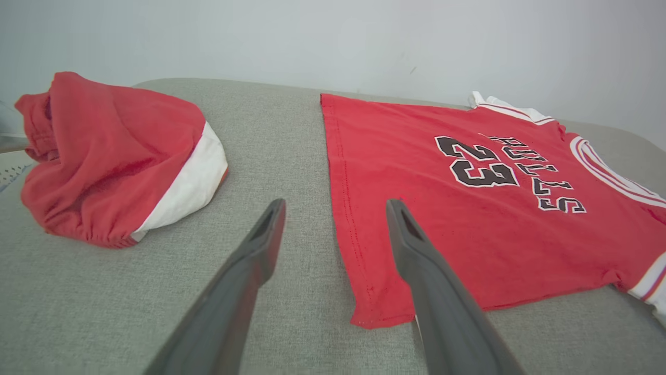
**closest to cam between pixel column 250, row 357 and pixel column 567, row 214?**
Pixel column 250, row 357

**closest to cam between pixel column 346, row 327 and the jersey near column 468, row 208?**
Pixel column 346, row 327

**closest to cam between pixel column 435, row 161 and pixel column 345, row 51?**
Pixel column 435, row 161

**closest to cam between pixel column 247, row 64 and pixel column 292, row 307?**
Pixel column 292, row 307

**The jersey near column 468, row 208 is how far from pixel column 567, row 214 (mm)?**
116 mm

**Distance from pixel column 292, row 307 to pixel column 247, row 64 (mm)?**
527 mm

